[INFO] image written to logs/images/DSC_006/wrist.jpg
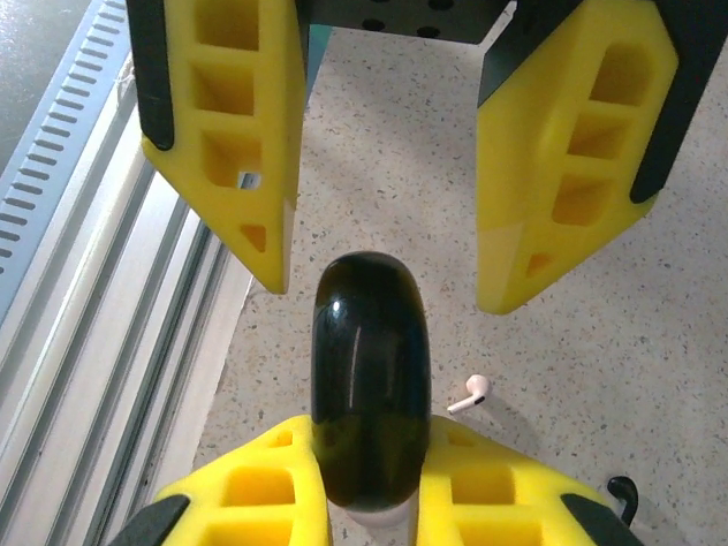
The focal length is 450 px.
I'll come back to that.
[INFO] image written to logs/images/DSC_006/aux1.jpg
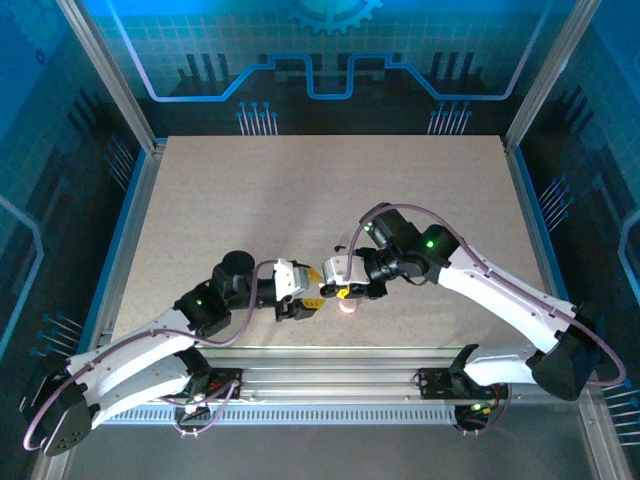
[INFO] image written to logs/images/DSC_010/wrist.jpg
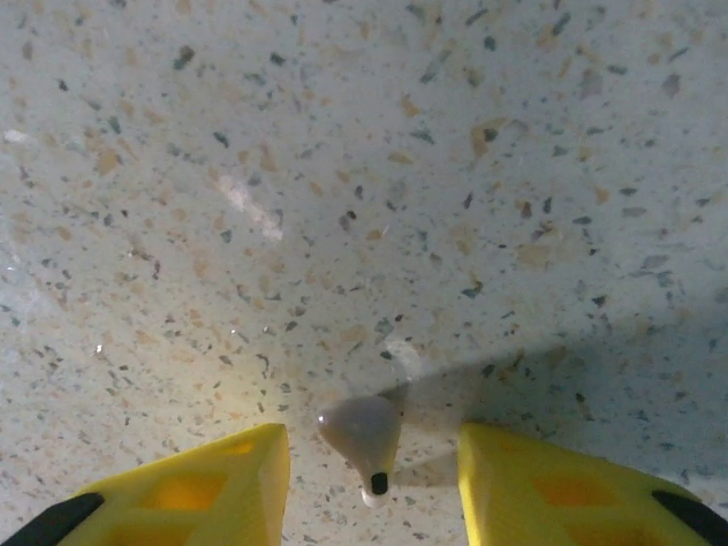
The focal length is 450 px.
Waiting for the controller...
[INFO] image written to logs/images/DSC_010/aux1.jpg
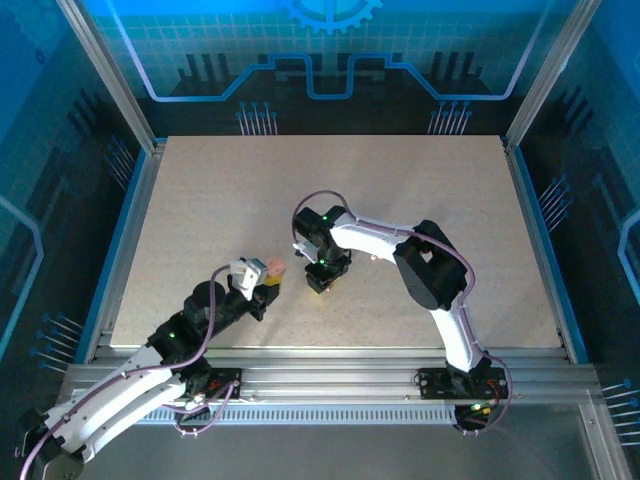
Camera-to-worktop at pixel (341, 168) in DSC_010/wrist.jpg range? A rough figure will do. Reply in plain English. The worktop at pixel (341, 168) in DSC_010/wrist.jpg is at a depth of 7 centimetres.
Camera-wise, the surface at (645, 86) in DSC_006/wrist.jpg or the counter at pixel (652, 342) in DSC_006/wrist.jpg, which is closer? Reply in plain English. The nearer to the camera, of the surface at (645, 86) in DSC_006/wrist.jpg and the counter at pixel (652, 342) in DSC_006/wrist.jpg, is the surface at (645, 86) in DSC_006/wrist.jpg.
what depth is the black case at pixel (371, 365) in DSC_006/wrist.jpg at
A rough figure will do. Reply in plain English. As far as I can tell, the black case at pixel (371, 365) in DSC_006/wrist.jpg is 7 centimetres from the camera.
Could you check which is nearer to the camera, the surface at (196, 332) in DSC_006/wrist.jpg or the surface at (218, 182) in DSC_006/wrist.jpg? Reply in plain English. Of the surface at (196, 332) in DSC_006/wrist.jpg and the surface at (218, 182) in DSC_006/wrist.jpg, the one in front from the camera's view is the surface at (218, 182) in DSC_006/wrist.jpg.
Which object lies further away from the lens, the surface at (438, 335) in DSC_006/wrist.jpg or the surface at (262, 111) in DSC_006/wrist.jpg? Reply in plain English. Of the pair the surface at (438, 335) in DSC_006/wrist.jpg and the surface at (262, 111) in DSC_006/wrist.jpg, the one farther out is the surface at (438, 335) in DSC_006/wrist.jpg.
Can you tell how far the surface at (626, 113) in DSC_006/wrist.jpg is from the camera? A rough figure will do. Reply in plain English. The surface at (626, 113) in DSC_006/wrist.jpg has a depth from the camera of 8 centimetres.
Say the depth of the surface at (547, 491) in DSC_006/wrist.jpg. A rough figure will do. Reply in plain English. The estimated depth of the surface at (547, 491) in DSC_006/wrist.jpg from the camera is 6 centimetres.
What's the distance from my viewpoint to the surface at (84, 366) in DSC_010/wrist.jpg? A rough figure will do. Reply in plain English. The depth of the surface at (84, 366) in DSC_010/wrist.jpg is 10 centimetres.
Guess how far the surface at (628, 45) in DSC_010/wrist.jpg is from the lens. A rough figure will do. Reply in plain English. From the lens, the surface at (628, 45) in DSC_010/wrist.jpg is about 6 centimetres away.
